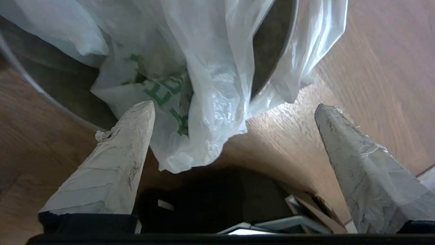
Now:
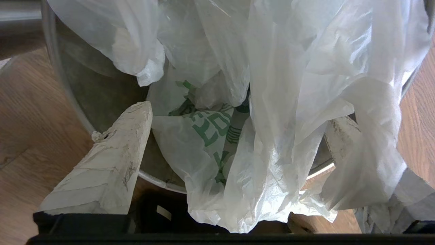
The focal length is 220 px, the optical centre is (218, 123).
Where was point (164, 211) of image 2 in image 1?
[166, 204]
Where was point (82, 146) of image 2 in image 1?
[71, 160]
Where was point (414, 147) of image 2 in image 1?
[380, 88]
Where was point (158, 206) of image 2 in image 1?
[159, 200]
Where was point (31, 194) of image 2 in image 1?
[34, 221]
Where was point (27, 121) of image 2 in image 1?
[12, 148]
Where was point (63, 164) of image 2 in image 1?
[58, 183]
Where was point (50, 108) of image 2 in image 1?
[31, 129]
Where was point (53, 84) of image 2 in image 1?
[28, 105]
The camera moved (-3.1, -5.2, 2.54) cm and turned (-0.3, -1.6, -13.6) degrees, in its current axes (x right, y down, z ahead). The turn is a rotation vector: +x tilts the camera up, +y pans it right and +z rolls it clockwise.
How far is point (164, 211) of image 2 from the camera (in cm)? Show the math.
In image 1: (166, 204)
Lens distortion: small
With the camera's turn undone = (166, 204) rotated by (0.3, 1.6, 13.6) degrees = (155, 188)
Parallax in y = 188 - 211 = -23 px
Pixels from centre = 188 - 123 = 65 px
Depth = (focal length * move down - pixels from centre * move ahead) / parallax = (220 * (-5.2) - 65 * 2.54) / (-23) = (-1144 - 165.1) / (-23) = -1309.1 / (-23) = 56.9 cm
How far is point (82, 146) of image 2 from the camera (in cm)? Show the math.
In image 1: (71, 160)
Lens distortion: small
With the camera's turn undone = (71, 160) rotated by (0.3, 1.6, 13.6) degrees = (75, 124)
Parallax in y = 124 - 146 = -22 px
Pixels from centre = 124 - 123 = 1 px
Depth = (focal length * move down - pixels from centre * move ahead) / parallax = (220 * (-5.2) - 1 * 2.54) / (-22) = (-1144 - 2.54) / (-22) = -1146.54 / (-22) = 52.1 cm
